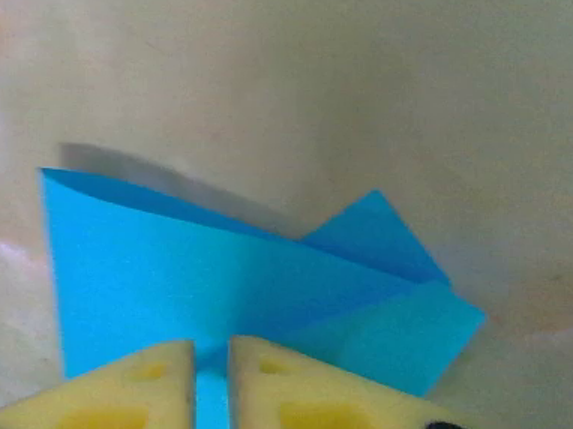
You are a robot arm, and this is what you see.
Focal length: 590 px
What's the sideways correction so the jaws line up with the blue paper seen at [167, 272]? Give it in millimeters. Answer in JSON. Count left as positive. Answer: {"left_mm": 8}
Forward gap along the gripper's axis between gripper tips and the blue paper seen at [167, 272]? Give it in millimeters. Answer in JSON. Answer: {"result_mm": 16}
